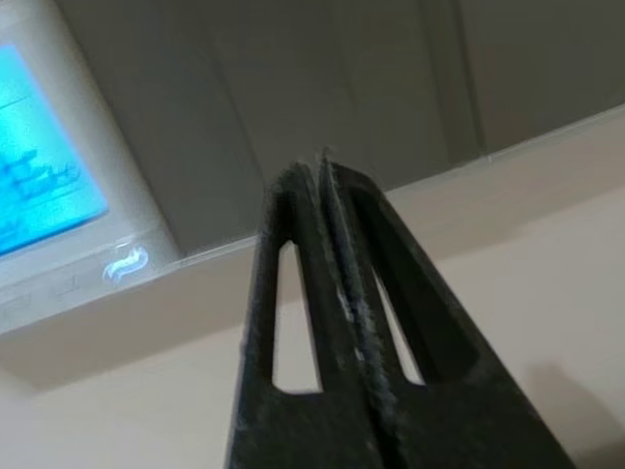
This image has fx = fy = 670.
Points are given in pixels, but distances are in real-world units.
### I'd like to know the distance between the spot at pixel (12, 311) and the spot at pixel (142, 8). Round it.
approx. 9 cm

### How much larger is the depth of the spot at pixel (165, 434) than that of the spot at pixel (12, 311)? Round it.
approx. 7 cm

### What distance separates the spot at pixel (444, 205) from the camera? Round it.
approx. 21 cm

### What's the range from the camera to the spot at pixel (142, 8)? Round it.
approx. 14 cm

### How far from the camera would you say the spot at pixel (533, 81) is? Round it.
approx. 17 cm

